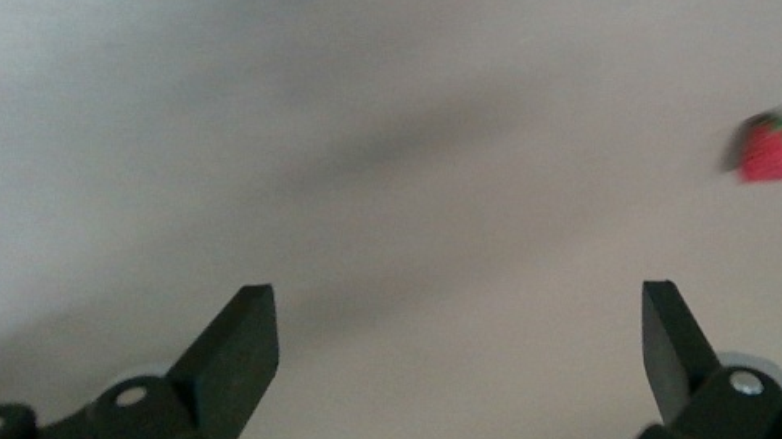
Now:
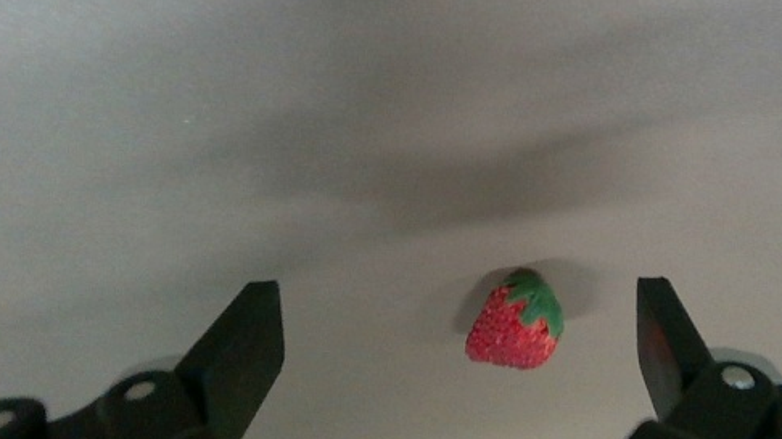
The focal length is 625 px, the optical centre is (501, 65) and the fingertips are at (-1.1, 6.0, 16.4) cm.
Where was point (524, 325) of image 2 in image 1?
out of view
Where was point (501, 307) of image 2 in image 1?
[766, 137]
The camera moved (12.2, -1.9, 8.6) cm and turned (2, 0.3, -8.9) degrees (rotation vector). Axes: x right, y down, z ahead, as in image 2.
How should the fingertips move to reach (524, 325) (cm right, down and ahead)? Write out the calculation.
Same point in image 1: out of view, so can't triangulate
Estimated depth ≈ 23.0 cm
Right of the camera = (x − centre x) × depth ÷ focal length = (524 − 501) × 23.0 ÷ 625 = 0.8 cm
Down from the camera = (y − centre y) × depth ÷ focal length = (325 − 65) × 23.0 ÷ 625 = 9.6 cm
From the fingertips = (right, down, depth) − fingertips = (0.8, 9.6, 23.0) − (-1.1, 6.0, 16.4) = (1.9, 3.6, 6.6) cm
Would closing now pinch that exact spot? no
